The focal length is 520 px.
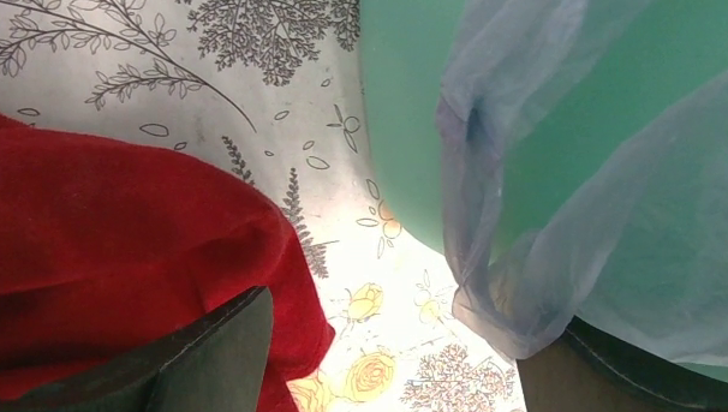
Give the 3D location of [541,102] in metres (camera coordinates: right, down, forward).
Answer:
(0.042, -0.024, 0.119)

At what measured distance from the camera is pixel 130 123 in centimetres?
17.0

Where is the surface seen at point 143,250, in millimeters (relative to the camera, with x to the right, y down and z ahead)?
(-58, 12, 139)

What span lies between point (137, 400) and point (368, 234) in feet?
0.510

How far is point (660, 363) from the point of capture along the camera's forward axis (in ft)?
0.275

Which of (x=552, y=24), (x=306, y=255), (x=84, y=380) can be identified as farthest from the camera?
(x=306, y=255)

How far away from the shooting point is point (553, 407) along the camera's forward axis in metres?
0.104

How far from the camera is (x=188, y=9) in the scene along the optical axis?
171 millimetres

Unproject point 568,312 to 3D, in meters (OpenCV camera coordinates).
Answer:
(0.047, 0.024, 0.113)

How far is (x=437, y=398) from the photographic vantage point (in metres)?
0.270

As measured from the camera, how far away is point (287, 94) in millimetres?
193

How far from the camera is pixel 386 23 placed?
185 millimetres

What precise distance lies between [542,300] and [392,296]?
123mm

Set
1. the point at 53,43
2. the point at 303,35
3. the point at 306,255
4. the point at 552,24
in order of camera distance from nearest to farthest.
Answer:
the point at 552,24
the point at 53,43
the point at 303,35
the point at 306,255

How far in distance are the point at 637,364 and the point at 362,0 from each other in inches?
6.27

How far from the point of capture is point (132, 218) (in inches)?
5.31

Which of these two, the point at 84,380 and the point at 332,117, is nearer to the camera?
the point at 84,380

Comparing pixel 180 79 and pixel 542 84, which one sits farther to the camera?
pixel 180 79

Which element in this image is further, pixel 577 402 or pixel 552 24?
pixel 552 24

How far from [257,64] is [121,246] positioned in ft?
0.266

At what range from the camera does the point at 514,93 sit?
0.119 metres

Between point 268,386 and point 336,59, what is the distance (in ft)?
0.403

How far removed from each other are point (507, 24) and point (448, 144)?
0.098ft
